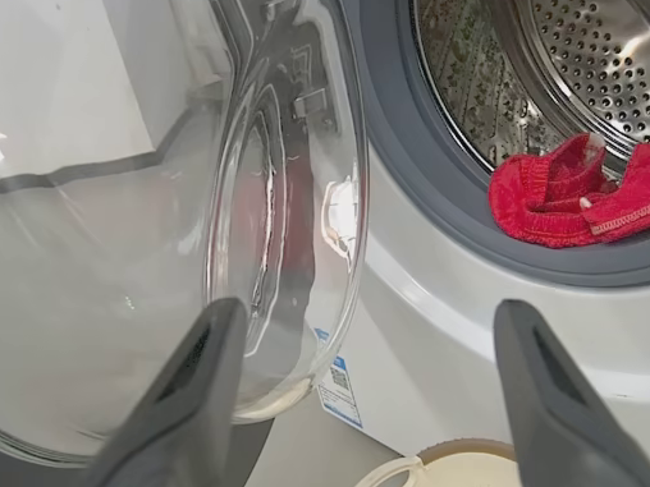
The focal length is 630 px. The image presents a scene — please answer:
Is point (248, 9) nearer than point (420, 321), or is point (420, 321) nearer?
point (248, 9)

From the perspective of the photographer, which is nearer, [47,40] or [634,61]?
[47,40]

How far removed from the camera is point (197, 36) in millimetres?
292

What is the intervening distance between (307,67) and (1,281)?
18.3 cm

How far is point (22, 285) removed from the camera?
246 millimetres

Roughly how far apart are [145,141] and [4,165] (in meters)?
0.061

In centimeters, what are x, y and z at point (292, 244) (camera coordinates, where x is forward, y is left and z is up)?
(33.9, 1.8, 0.0)

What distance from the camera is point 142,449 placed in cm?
7.4

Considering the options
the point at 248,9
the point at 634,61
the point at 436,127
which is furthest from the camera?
the point at 634,61

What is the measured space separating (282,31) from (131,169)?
10.9 centimetres

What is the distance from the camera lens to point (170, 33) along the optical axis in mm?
282

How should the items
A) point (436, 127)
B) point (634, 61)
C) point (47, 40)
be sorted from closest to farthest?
point (47, 40) < point (436, 127) < point (634, 61)

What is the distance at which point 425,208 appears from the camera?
499 millimetres

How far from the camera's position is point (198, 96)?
0.296 meters

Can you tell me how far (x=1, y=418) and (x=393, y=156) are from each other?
13.18 inches

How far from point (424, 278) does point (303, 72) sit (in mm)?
252

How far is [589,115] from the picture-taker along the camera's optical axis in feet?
2.240

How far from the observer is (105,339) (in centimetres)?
27.2

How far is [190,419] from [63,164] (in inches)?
7.98

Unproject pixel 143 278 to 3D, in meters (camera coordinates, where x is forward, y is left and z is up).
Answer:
(0.280, 0.081, -0.015)

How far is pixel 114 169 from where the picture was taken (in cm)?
26.8

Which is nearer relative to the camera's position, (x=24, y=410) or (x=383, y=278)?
(x=24, y=410)

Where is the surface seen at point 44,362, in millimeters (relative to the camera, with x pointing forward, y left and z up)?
(257, 114, -48)
